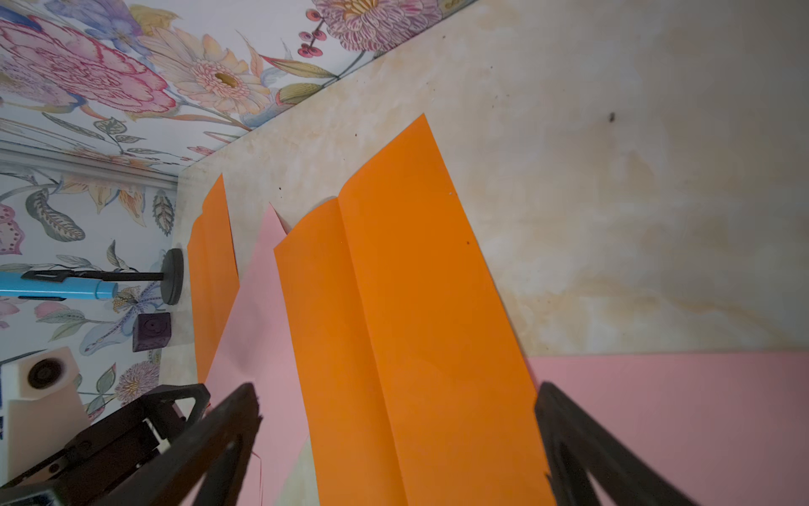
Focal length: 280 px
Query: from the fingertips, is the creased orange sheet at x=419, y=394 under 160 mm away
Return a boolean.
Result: true
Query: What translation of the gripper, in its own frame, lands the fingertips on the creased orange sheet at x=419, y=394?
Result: The gripper should go 0.6 in right, 2.9 in down and 2.3 in forward.
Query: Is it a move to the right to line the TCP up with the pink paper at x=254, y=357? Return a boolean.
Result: false
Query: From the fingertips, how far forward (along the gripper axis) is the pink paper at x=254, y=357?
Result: About 7.0 in, forward only.
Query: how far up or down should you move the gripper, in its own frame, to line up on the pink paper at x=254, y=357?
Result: The up/down offset of the pink paper at x=254, y=357 from the tool axis, in the end effector's frame, is 6.8 in down.
